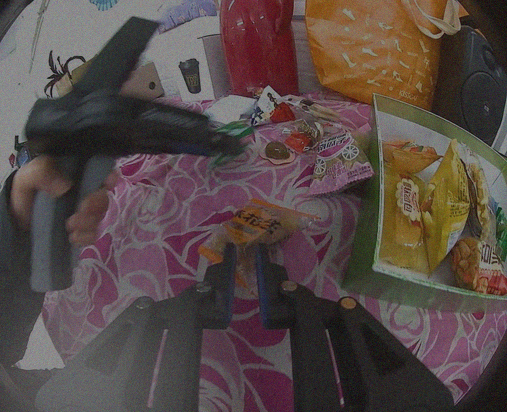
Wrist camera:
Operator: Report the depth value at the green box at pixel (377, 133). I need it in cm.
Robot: 14 cm
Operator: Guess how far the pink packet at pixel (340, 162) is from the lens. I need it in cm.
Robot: 15 cm
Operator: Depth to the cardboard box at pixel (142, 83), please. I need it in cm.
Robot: 44 cm
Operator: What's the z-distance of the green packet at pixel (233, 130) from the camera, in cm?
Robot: 19 cm
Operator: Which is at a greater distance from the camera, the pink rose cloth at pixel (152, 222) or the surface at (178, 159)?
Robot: The surface at (178, 159)
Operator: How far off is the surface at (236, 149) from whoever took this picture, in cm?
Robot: 18 cm
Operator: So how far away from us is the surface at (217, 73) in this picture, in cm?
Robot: 35 cm
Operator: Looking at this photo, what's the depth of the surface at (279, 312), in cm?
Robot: 7 cm
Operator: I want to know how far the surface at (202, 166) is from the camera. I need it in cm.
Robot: 24 cm
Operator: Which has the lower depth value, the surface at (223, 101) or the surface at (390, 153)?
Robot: The surface at (390, 153)
